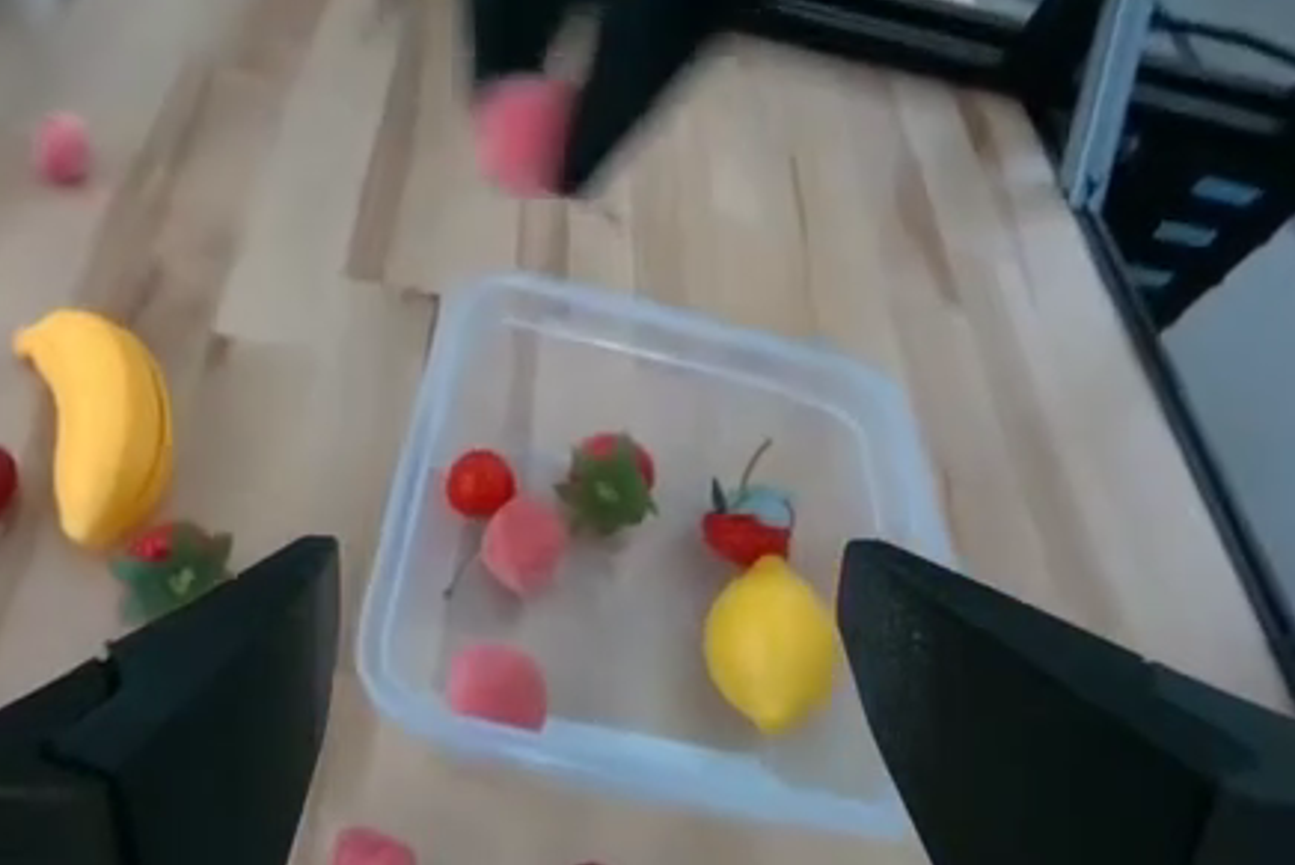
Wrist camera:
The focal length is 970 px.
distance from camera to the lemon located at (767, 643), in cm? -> 30.5 cm
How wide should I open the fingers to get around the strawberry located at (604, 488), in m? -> 0.034 m
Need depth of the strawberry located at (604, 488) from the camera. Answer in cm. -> 33.7 cm
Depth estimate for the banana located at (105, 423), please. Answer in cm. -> 31.4 cm
